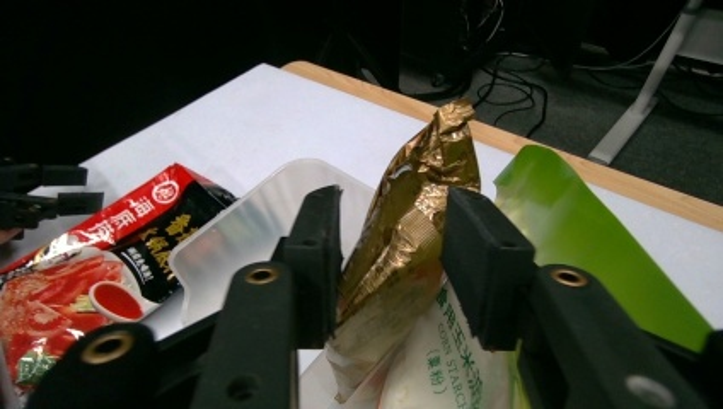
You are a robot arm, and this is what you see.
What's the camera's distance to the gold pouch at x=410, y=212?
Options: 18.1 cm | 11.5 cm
11.5 cm

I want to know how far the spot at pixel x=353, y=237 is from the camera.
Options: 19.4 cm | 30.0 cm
30.0 cm

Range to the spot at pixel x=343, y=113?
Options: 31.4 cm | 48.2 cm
48.2 cm

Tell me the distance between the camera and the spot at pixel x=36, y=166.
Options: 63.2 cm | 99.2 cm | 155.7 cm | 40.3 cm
40.3 cm

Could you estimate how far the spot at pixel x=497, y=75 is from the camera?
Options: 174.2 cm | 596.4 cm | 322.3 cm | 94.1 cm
174.2 cm

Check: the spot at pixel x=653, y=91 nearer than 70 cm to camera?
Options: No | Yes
No

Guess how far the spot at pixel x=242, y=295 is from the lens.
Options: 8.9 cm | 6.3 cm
6.3 cm

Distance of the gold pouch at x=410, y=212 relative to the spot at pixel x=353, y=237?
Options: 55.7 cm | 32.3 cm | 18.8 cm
18.8 cm

